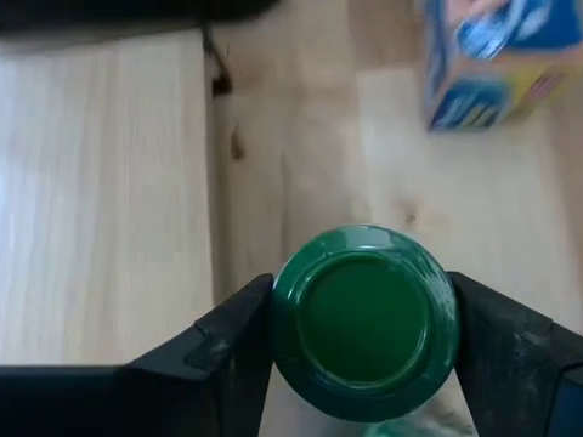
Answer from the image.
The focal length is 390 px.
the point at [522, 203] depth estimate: 8 inches.
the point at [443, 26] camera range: 7 inches.
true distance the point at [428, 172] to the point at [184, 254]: 5 inches.
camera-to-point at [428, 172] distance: 8 inches.
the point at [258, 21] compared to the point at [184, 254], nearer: The point at [184, 254].
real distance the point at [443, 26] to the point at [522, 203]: 4 inches.
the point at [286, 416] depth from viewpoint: 8 inches.
